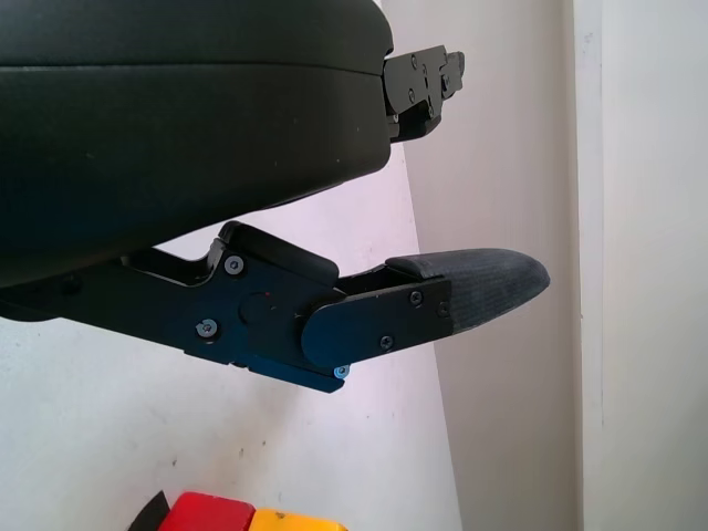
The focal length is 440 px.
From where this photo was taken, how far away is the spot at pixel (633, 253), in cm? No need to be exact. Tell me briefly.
53 cm from the camera.
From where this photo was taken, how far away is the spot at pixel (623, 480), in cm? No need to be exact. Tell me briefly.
63 cm from the camera.
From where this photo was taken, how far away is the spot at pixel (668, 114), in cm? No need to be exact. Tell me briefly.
47 cm from the camera.
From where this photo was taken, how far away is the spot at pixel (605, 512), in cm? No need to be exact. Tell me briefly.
66 cm from the camera.
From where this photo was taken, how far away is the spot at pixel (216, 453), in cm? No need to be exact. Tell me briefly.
25 cm from the camera.
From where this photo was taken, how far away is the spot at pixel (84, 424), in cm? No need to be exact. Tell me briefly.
18 cm from the camera.
